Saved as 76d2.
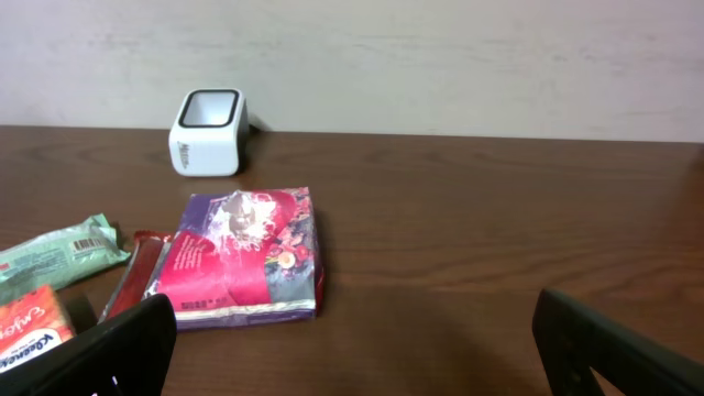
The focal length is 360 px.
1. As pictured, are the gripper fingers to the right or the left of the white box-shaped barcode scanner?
right
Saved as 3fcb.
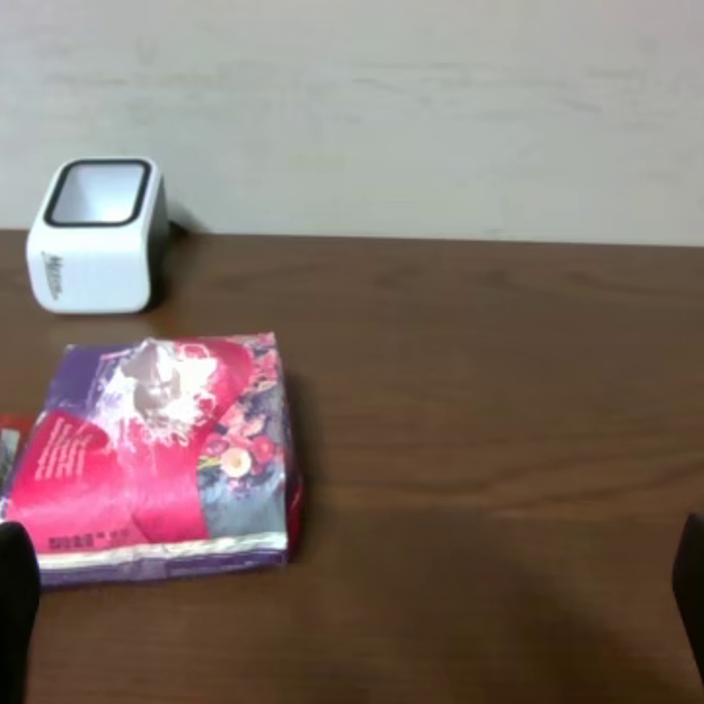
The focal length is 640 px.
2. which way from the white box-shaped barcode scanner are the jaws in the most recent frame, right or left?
right
